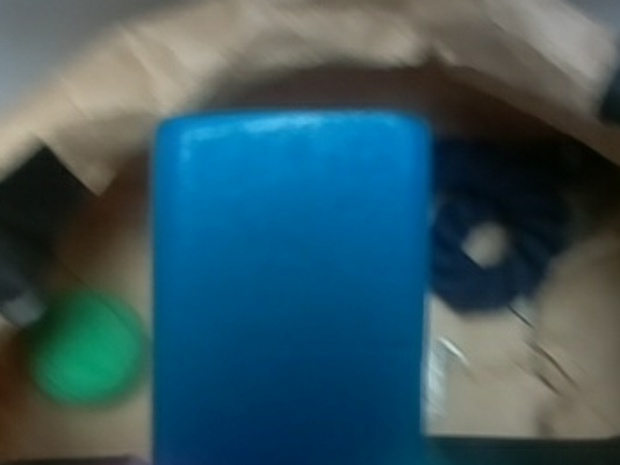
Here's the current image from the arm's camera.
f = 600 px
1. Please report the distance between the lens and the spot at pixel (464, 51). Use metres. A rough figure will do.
About 0.15 m.
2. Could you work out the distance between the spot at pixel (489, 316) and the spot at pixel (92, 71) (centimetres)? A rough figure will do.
About 17 cm.
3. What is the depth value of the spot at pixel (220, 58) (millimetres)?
About 139 mm.
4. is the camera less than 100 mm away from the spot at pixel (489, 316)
No.
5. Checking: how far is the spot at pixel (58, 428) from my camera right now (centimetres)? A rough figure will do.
About 21 cm.
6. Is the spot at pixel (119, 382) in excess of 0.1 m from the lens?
Yes.
